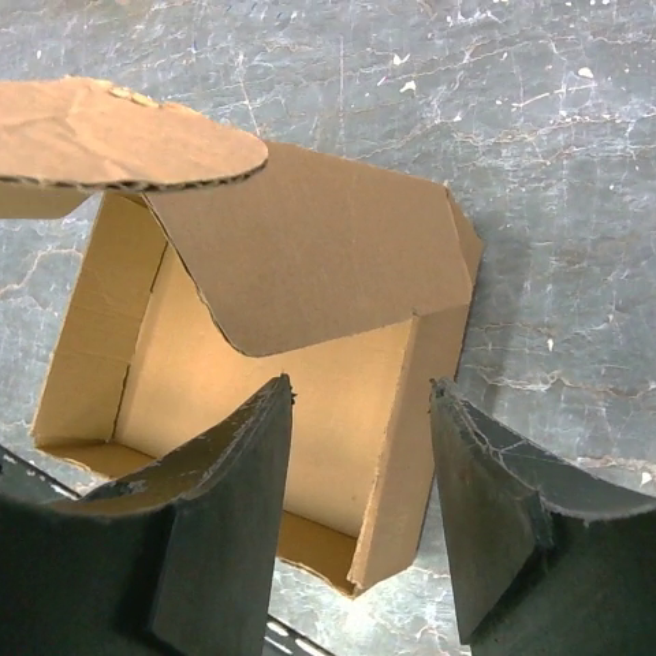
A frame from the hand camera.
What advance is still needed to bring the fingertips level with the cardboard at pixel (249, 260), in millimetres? ~27 millimetres
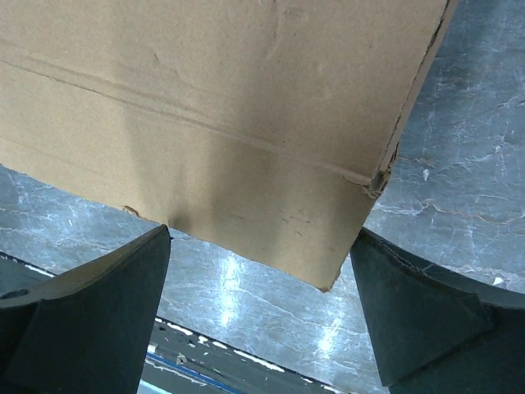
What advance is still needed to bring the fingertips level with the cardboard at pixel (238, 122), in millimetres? ~7 millimetres
